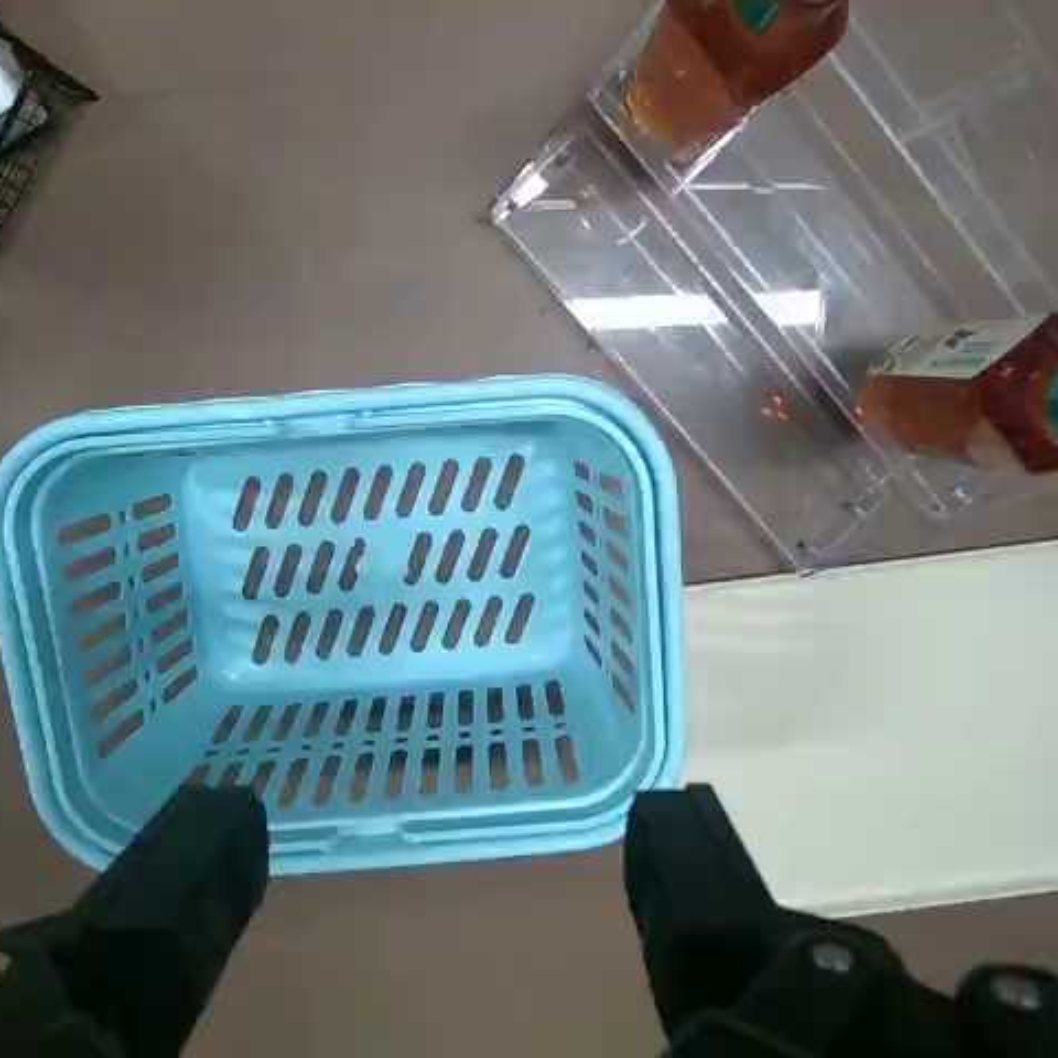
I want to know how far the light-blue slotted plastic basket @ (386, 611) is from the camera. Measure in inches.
22.8 in.

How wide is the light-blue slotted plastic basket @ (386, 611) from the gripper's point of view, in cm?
31.9 cm.

